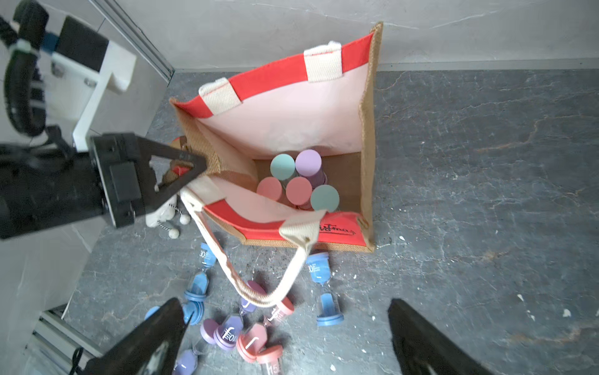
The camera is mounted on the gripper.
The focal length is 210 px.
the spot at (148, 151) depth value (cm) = 18.9
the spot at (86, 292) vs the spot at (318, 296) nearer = spot at (318, 296)
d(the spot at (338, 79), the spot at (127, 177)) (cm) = 22.4
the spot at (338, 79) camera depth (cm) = 23.8
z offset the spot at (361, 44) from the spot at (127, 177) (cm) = 3.5
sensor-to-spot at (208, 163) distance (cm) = 25.2
